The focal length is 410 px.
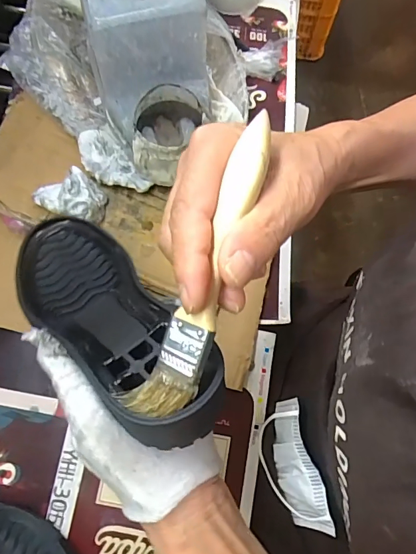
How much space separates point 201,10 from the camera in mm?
342

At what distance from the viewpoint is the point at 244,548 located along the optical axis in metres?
0.226

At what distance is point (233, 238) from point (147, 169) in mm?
248

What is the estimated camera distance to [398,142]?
0.263m

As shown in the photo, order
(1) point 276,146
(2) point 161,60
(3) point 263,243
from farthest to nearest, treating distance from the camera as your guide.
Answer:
(2) point 161,60
(1) point 276,146
(3) point 263,243

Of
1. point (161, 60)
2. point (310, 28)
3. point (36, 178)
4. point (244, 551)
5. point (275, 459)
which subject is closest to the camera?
point (244, 551)

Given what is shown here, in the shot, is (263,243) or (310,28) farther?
(310,28)

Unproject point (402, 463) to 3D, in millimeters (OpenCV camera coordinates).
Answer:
(82, 79, 173)

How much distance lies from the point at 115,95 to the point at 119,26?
0.068 meters

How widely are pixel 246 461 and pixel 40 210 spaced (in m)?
0.301

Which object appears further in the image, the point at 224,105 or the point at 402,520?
the point at 224,105

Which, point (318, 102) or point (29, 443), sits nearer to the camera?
point (29, 443)

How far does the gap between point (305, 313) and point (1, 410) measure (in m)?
0.302

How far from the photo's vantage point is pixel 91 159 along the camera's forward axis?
1.353 ft

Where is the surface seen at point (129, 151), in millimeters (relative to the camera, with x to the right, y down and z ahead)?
(-78, -125, 409)

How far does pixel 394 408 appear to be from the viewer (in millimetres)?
178

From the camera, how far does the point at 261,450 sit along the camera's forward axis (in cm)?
33.9

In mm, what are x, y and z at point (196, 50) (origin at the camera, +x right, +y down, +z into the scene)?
(-10, -205, 371)

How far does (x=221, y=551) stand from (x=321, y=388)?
13.9 cm

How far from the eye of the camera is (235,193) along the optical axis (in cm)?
18.3

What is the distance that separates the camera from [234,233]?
0.553ft

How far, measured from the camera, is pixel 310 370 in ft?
1.137

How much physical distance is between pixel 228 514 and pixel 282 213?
172mm
